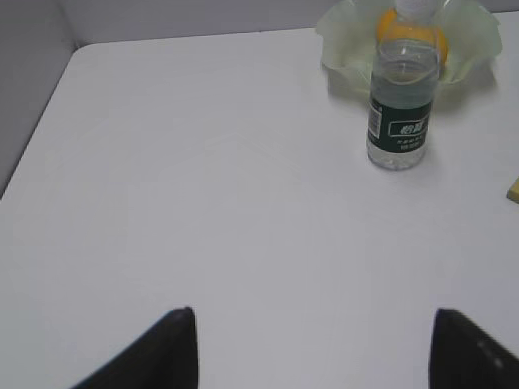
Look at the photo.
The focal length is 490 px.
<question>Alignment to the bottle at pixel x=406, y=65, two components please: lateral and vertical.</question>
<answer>right by 3.3in and up by 1.5in</answer>
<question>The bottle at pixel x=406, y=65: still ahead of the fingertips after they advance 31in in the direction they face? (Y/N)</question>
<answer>N</answer>
